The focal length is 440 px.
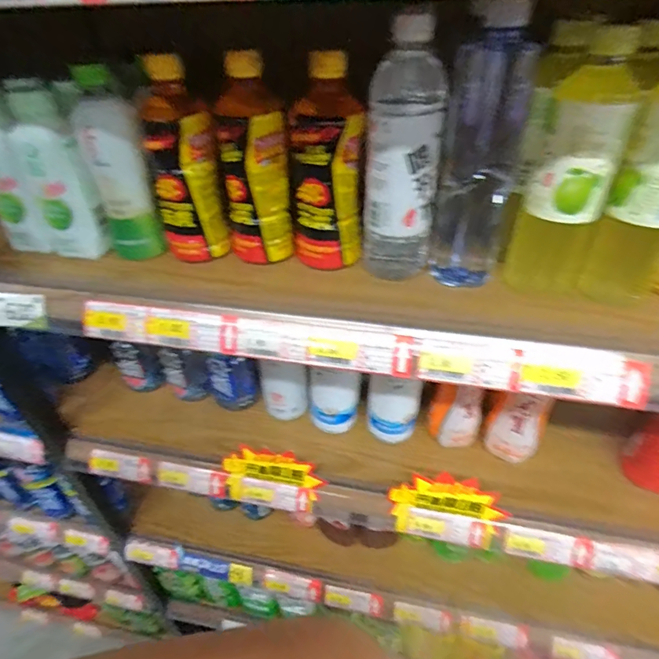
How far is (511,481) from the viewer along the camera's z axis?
0.61 m

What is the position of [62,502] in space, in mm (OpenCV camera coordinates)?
(-490, 317, 806)

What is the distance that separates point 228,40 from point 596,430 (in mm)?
615

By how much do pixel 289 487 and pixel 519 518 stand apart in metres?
0.29

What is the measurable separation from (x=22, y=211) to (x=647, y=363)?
61.4 cm

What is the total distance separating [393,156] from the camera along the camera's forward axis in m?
0.38

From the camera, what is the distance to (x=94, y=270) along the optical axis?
46.9 centimetres

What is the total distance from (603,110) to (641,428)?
425 mm

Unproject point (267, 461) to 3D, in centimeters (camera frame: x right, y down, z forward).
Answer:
(-8.2, 17.4, 58.0)

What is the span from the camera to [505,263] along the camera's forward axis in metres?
0.45

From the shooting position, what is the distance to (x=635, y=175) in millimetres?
351

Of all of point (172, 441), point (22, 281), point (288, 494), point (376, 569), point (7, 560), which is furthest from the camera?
point (7, 560)

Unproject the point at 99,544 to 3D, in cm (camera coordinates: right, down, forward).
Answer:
(-45.0, 42.2, 86.3)

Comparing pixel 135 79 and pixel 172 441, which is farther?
pixel 172 441

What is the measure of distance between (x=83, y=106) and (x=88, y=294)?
0.18 metres

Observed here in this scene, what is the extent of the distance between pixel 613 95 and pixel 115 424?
726mm

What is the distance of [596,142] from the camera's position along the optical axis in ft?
1.11

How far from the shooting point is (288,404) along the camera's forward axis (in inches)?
24.89

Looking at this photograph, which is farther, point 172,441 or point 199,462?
point 172,441

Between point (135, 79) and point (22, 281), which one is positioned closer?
point (135, 79)

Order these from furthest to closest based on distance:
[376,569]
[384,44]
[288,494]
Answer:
[376,569] → [288,494] → [384,44]

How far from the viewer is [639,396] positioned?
35.6cm

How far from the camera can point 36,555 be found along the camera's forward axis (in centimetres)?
101.6
